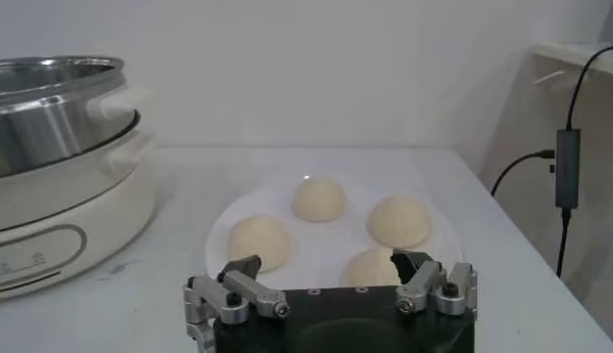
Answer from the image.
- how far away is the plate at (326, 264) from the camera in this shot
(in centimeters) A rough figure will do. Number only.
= 41
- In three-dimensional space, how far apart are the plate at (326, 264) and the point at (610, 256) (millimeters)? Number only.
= 536
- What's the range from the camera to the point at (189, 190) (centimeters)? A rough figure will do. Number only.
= 58
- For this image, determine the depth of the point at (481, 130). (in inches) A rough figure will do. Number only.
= 27
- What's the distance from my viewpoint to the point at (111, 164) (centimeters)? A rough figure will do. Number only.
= 40
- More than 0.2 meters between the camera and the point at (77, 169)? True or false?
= True
